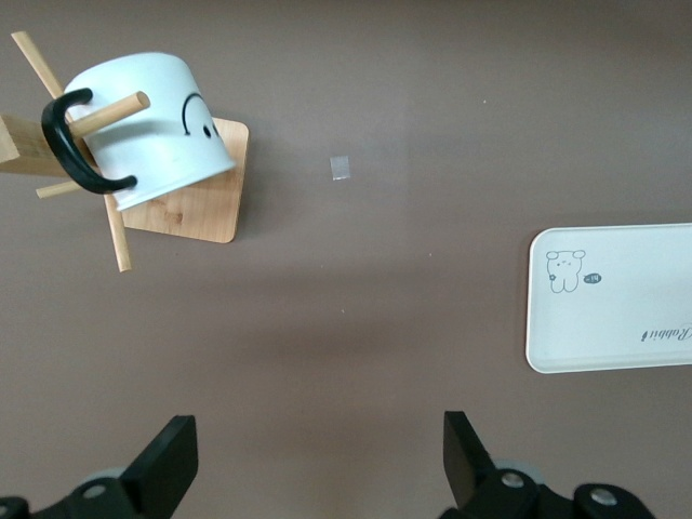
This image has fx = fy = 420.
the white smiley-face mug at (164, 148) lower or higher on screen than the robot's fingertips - higher
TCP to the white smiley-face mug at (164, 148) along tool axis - 12.2 cm
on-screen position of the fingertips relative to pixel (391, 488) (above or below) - above
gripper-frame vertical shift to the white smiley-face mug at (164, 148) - 12.8 cm up
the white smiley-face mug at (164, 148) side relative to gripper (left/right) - left
